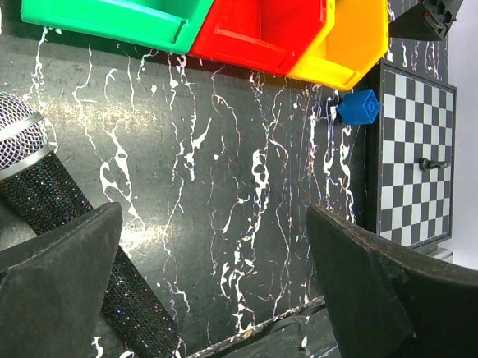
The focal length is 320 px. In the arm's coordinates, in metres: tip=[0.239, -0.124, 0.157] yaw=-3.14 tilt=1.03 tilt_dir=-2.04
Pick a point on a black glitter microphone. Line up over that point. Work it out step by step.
Black glitter microphone: at (5, 148)
Where the gripper would land: (106, 192)
Error right in the image ≈ -0.074 m
Error up in the image ≈ 0.030 m
Image right, in the arm's axes = (cos(yaw), sin(yaw)) = (cos(-3.14), sin(-3.14)) = (-1.000, -0.002)
Image up, in the arm's axes = (-sin(yaw), cos(yaw)) = (0.002, -1.000)
Move = error right × image right + error up × image up = -0.074 × (-1.000, -0.002) + 0.030 × (0.002, -1.000) = (0.074, -0.030) m
Goal = tip + move = (0.239, -0.124) + (0.074, -0.030) = (0.313, -0.154) m
Distance to move = √(0.074² + (-0.030)²) = 0.080 m
Already lined up (within 0.02 m)? 0.080 ≥ 0.02, so no
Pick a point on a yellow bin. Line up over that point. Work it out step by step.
Yellow bin: at (341, 56)
Where the gripper would land: (106, 192)
Error right in the image ≈ 0.285 m
Error up in the image ≈ 0.167 m
Image right, in the arm's axes = (cos(yaw), sin(yaw)) = (cos(-3.14), sin(-3.14)) = (-1.000, -0.002)
Image up, in the arm's axes = (-sin(yaw), cos(yaw)) = (0.002, -1.000)
Move = error right × image right + error up × image up = 0.285 × (-1.000, -0.002) + 0.167 × (0.002, -1.000) = (-0.285, -0.168) m
Goal = tip + move = (0.239, -0.124) + (-0.285, -0.168) = (-0.046, -0.292) m
Distance to move = √((-0.285)² + (-0.168)²) = 0.331 m
Already lined up (within 0.02 m)? 0.331 ≥ 0.02, so no
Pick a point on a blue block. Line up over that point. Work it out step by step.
Blue block: at (359, 107)
Where the gripper would land: (106, 192)
Error right in the image ≈ 0.312 m
Error up in the image ≈ 0.103 m
Image right, in the arm's axes = (cos(yaw), sin(yaw)) = (cos(-3.14), sin(-3.14)) = (-1.000, -0.002)
Image up, in the arm's axes = (-sin(yaw), cos(yaw)) = (0.002, -1.000)
Move = error right × image right + error up × image up = 0.312 × (-1.000, -0.002) + 0.103 × (0.002, -1.000) = (-0.312, -0.104) m
Goal = tip + move = (0.239, -0.124) + (-0.312, -0.104) = (-0.073, -0.228) m
Distance to move = √((-0.312)² + (-0.104)²) = 0.329 m
Already lined up (within 0.02 m)? 0.329 ≥ 0.02, so no
